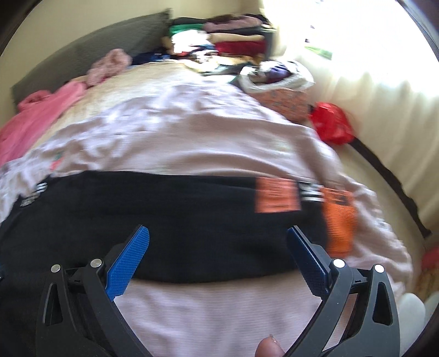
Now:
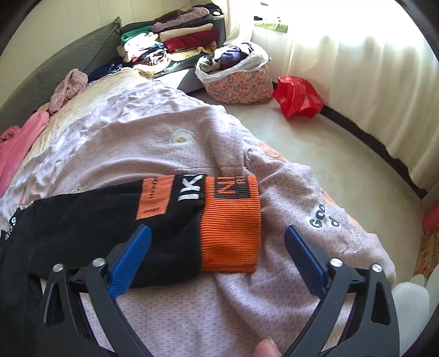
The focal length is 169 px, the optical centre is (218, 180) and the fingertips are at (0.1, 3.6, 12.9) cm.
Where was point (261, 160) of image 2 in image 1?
[348, 181]
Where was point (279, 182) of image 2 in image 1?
[363, 198]
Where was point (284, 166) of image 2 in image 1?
[363, 188]
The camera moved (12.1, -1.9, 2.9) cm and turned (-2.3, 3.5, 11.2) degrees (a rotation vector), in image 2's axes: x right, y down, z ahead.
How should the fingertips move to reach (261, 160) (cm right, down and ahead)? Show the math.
Match in image 1: (348, 181)
Lens distortion: too large to triangulate
Estimated depth: about 15.4 cm
Right of the camera = (x - centre x) * depth / focal length = (261 - 218) * 15.4 / 169 = 3.9 cm
Down from the camera = (y - centre y) * depth / focal length = (160 - 180) * 15.4 / 169 = -1.8 cm
From the fingertips = (right, down, depth) - fingertips = (3.9, -1.8, 15.4) - (0.1, 3.6, 12.9) = (3.8, -5.4, 2.5) cm
Is that point where the fingertips would close? no
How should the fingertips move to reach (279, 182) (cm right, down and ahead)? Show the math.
Match in image 1: (363, 198)
Lens distortion: too large to triangulate
Estimated depth: about 13.5 cm
Right of the camera: about 5.2 cm
Down from the camera: about 0.2 cm
From the fingertips = (right, down, depth) - fingertips = (5.2, 0.2, 13.5) - (0.1, 3.6, 12.9) = (5.1, -3.4, 0.6) cm
Is that point where the fingertips would close? no
